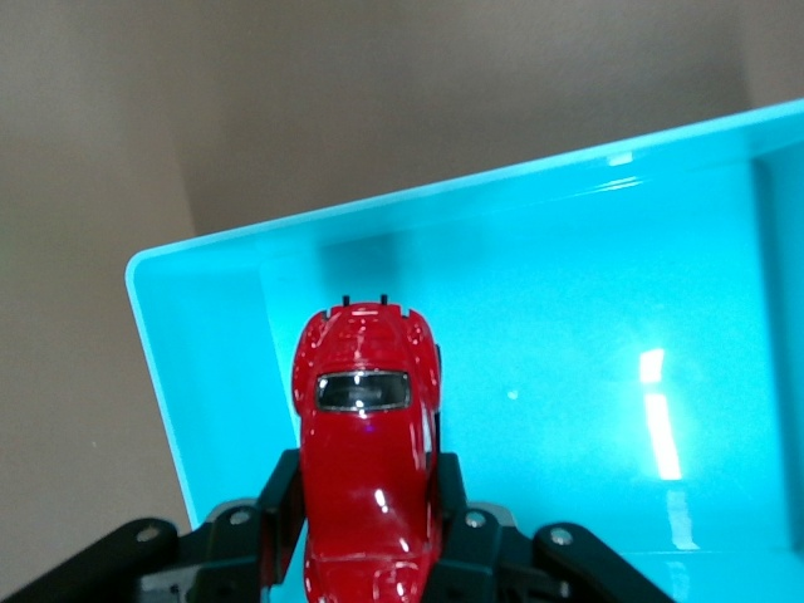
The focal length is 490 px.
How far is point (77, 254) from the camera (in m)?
0.341
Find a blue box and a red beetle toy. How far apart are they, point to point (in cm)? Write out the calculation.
Blue box: at (607, 292), depth ≈ 26.1 cm
Red beetle toy: at (367, 364), depth ≈ 13.3 cm
Gap across the image ≈ 12.1 cm
Depth gap = 26.1 - 13.3 = 12.8 cm
Straight-line distance = √(gap across the image² + depth gap²) = √(12.1² + 12.8²) = 17.6 cm
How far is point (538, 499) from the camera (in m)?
0.286
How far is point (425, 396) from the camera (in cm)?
14.0
